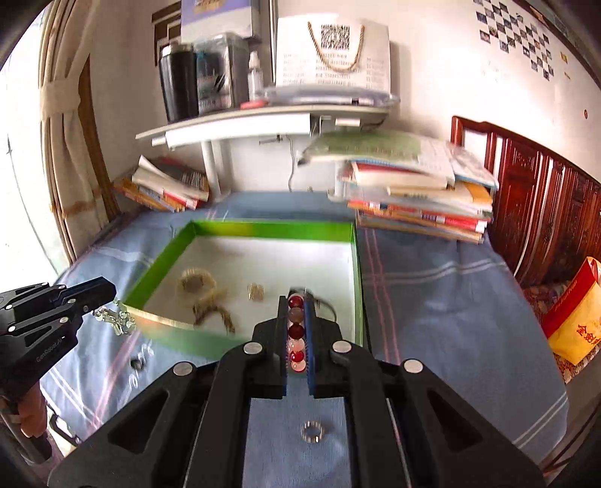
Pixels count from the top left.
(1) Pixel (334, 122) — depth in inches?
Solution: The depth is 12.4 inches.
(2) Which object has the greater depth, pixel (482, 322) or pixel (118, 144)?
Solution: It would be pixel (118, 144).
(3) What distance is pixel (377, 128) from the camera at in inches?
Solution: The camera is 18.5 inches from pixel (377, 128).
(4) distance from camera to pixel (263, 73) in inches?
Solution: 15.9 inches from the camera.
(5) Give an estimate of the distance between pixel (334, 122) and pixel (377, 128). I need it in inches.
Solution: My estimate is 8.7 inches.
